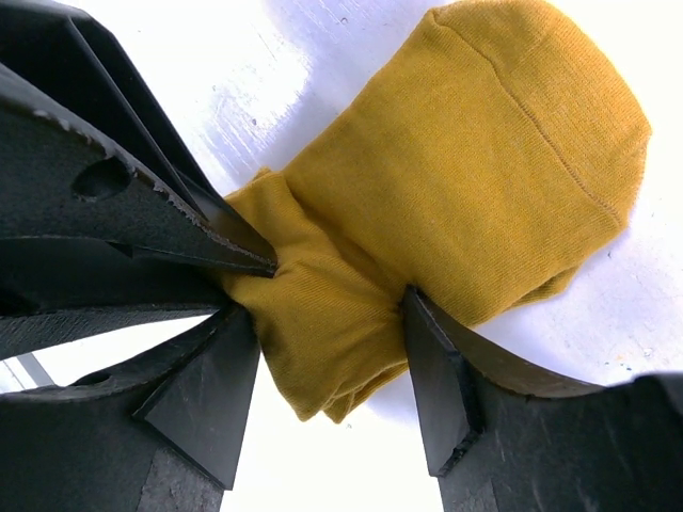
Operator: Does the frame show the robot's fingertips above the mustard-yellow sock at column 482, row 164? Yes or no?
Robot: No.
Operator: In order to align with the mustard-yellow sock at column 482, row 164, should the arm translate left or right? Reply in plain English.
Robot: Relative to the gripper, the mustard-yellow sock at column 482, row 164 is on the right.
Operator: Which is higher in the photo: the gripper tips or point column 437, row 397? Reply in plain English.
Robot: In the photo, the gripper tips appear higher than point column 437, row 397.
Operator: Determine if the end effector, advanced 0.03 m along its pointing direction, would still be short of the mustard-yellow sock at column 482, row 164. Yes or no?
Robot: No.
